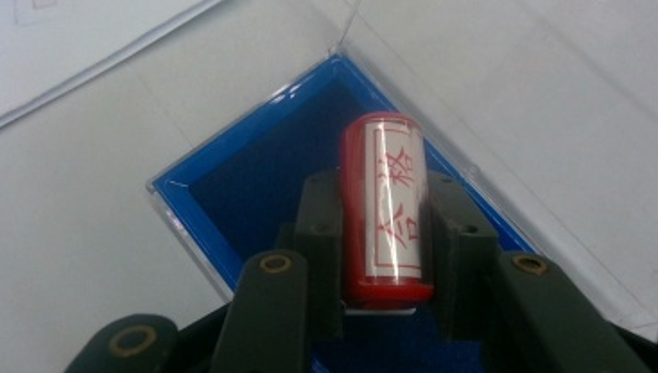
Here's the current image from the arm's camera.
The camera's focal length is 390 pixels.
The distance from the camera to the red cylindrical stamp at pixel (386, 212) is 3 inches.
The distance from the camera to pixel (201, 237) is 5 inches.
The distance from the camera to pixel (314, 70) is 6 inches.
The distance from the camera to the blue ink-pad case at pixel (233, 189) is 5 inches.
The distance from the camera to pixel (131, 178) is 6 inches.
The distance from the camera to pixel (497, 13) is 7 inches.
